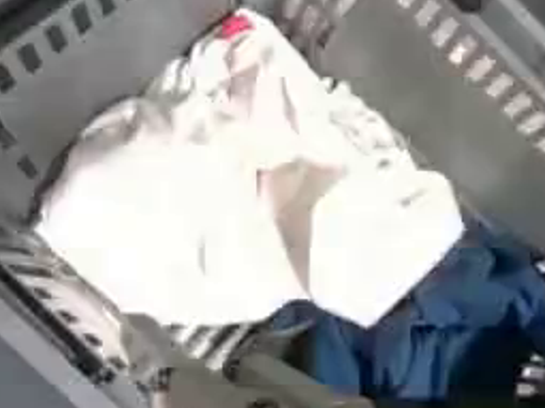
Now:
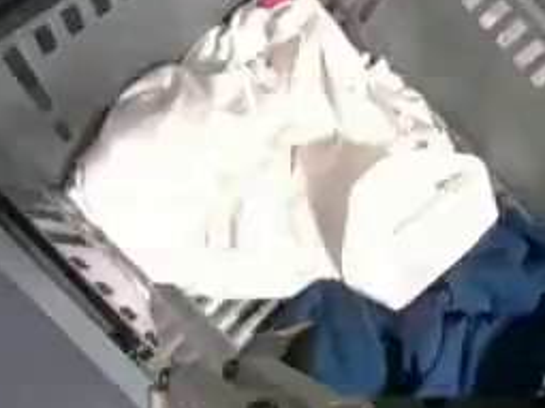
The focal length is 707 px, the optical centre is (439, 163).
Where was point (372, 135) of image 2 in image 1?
[336, 157]
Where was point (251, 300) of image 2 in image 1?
[223, 325]
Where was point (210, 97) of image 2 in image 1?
[172, 127]
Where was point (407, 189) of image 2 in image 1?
[372, 207]
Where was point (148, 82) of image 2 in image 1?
[110, 116]
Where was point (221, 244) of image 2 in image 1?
[190, 270]
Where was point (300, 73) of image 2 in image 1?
[261, 100]
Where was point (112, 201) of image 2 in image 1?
[78, 234]
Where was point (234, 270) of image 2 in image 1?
[203, 296]
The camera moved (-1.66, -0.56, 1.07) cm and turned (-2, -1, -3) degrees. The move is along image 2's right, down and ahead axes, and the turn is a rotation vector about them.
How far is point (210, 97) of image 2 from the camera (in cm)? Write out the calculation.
Same point in image 1: (172, 127)
Lens distortion: small
With the camera's turn undone = (172, 127) rotated by (2, 1, 3) degrees = (188, 89)
Shift in x = 188 − 210 = -22 px
Pixels from centre = 188 − 439 = -251 px
Depth = (focal length × move right − pixels from centre × move ahead) ÷ shift = (707 × (-1.66) − (-251) × 1.07) ÷ (-22) = (-1173.62 − (-268.57)) ÷ (-22) = -905.05 ÷ (-22) = 41.1 cm
